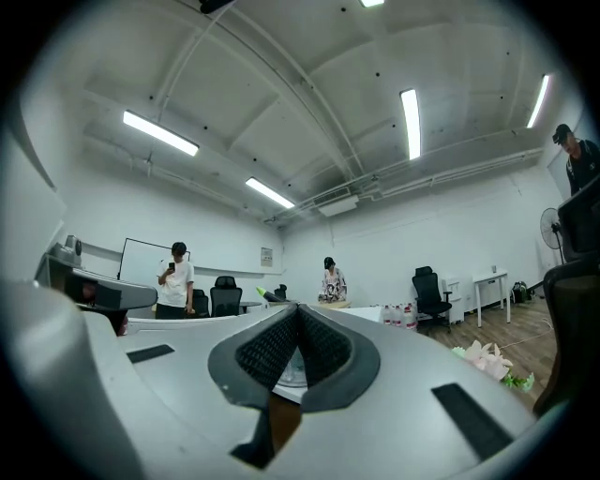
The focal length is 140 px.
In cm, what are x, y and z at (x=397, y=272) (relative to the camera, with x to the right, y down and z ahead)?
(206.4, 75.8, 263.8)

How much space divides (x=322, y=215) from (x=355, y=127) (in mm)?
2476

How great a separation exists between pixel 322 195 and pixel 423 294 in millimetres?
2971

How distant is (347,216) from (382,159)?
1644 millimetres

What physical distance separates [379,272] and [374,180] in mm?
1950

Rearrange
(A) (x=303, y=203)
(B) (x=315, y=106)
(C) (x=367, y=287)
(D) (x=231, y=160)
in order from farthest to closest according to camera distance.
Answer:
(A) (x=303, y=203)
(C) (x=367, y=287)
(D) (x=231, y=160)
(B) (x=315, y=106)

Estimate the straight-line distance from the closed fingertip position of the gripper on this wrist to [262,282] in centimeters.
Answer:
413.2

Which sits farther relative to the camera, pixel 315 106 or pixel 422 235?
pixel 422 235

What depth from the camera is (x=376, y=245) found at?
3047mm

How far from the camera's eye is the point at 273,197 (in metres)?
2.860

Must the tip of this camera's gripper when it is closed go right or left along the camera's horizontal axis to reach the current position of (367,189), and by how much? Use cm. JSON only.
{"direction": "right", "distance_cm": 154.7}

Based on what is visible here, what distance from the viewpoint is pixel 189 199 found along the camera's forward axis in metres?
2.677

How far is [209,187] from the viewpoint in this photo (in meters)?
2.716

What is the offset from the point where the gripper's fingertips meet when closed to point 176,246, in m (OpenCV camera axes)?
(-1.601, 0.066, 1.390)

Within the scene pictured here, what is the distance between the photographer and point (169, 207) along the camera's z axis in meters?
2.284

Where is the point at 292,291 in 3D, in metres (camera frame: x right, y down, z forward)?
(-0.224, 1.632, 4.097)

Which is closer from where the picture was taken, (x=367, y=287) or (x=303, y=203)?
(x=367, y=287)

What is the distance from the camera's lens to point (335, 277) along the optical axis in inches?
103.42

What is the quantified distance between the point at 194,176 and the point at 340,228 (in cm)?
368.4

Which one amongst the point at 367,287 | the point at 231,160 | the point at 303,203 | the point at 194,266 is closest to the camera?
the point at 231,160

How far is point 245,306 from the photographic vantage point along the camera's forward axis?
2720mm

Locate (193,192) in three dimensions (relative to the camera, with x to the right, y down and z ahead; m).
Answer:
(-2.484, -1.032, 2.760)

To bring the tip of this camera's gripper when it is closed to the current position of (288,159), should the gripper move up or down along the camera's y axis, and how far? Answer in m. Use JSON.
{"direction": "up", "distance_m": 1.649}

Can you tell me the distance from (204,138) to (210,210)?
1.692 m

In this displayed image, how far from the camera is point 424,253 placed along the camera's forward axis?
2.377 metres

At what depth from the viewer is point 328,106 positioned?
163.9 cm

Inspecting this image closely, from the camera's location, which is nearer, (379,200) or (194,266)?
(194,266)
